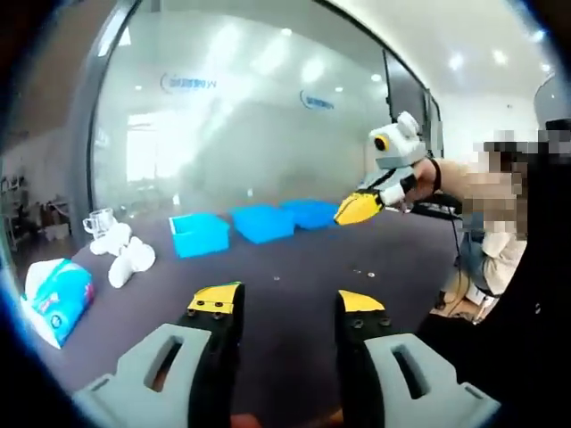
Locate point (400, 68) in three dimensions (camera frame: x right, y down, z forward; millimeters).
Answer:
(582, -731, 681)

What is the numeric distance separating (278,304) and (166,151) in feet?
2.093

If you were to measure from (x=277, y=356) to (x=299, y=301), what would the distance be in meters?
0.090

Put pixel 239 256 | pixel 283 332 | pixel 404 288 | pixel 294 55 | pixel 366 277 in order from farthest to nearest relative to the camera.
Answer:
pixel 294 55 > pixel 239 256 > pixel 366 277 > pixel 404 288 > pixel 283 332

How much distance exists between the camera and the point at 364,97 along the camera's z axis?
1109mm

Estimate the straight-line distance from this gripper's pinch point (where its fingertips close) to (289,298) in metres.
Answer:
0.123

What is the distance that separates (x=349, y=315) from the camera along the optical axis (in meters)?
0.076

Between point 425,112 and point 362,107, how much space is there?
0.461 m

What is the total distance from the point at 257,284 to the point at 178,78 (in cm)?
75.6

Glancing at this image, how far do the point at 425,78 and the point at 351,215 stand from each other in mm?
3166

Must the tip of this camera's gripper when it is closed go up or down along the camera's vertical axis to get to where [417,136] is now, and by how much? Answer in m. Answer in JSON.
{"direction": "up", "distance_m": 0.154}

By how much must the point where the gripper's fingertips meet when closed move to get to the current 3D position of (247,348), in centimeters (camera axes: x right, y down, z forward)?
(-3.9, 8.6, 1.5)

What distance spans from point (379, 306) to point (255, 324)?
0.490 ft

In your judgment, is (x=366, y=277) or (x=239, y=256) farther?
(x=239, y=256)

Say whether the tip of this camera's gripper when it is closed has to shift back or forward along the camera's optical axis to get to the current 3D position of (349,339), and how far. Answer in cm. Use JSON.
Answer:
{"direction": "back", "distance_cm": 6.6}

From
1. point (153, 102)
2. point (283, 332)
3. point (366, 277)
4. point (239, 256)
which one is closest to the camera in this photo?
point (283, 332)

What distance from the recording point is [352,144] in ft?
3.575

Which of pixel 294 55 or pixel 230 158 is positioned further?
pixel 294 55

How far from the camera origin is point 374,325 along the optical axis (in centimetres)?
6.4

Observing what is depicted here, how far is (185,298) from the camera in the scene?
0.667 feet

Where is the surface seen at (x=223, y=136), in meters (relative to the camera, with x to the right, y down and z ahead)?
(-0.262, -0.266, 0.669)

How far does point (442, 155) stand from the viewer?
8.806 ft

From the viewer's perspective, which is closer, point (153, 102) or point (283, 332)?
point (283, 332)

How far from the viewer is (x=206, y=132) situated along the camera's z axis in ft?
2.057

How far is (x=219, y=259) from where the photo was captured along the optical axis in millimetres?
330

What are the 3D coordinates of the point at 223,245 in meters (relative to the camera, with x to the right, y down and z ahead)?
(-0.140, 0.084, 0.369)

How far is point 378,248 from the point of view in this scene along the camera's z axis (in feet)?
1.211
